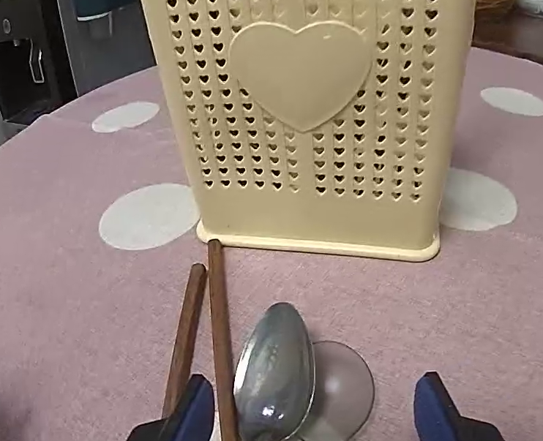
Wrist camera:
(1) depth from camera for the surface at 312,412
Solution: About 0.155m.
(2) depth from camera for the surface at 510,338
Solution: About 0.174m.
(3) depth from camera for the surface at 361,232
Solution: About 0.221m.
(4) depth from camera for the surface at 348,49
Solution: About 0.163m.
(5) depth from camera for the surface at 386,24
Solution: About 0.153m.
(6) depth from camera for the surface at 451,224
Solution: About 0.240m.
